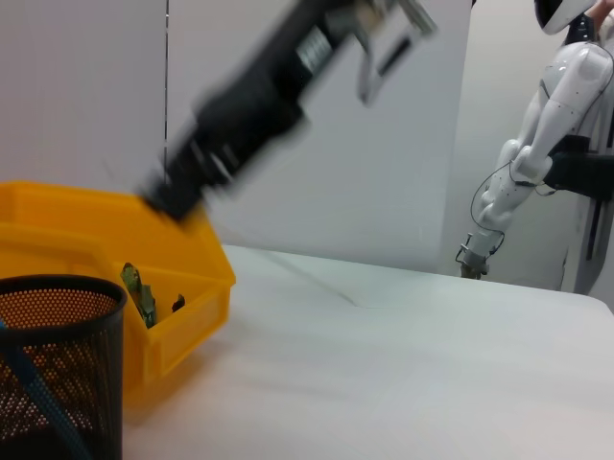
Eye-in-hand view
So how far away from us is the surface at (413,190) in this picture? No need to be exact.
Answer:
79 centimetres or so.
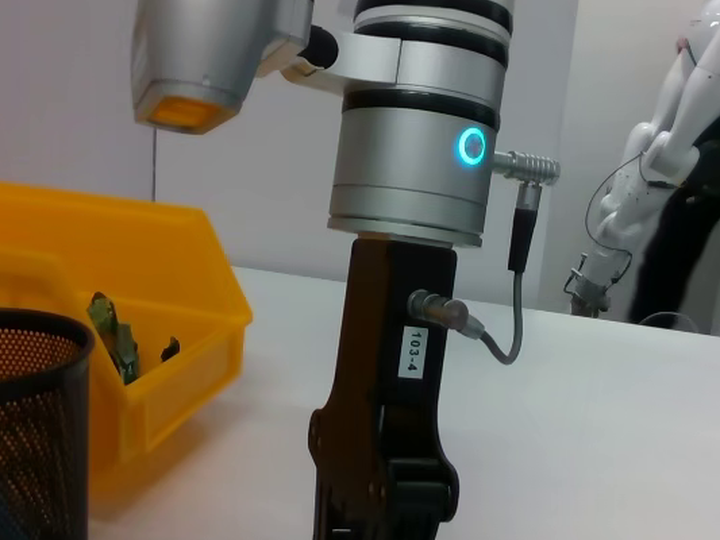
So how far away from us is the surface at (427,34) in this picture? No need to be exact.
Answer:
29 centimetres or so.
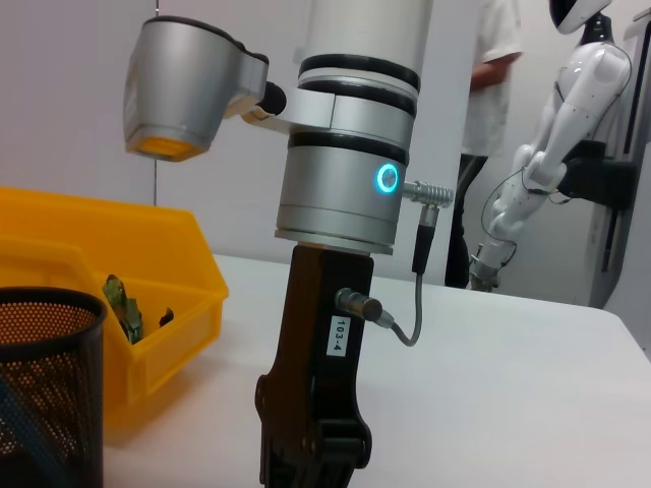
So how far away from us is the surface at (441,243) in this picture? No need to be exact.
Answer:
80 centimetres or so.
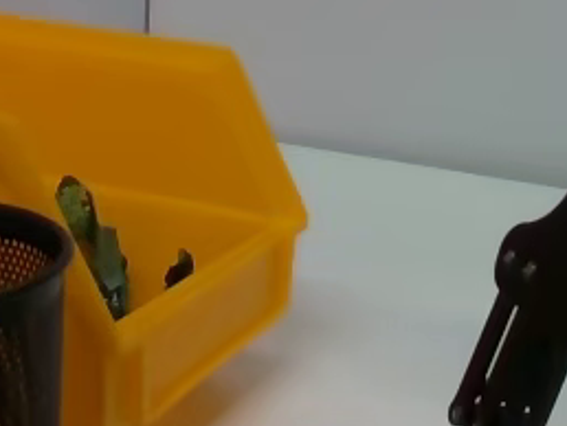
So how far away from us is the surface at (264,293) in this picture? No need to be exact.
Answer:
49 centimetres or so.
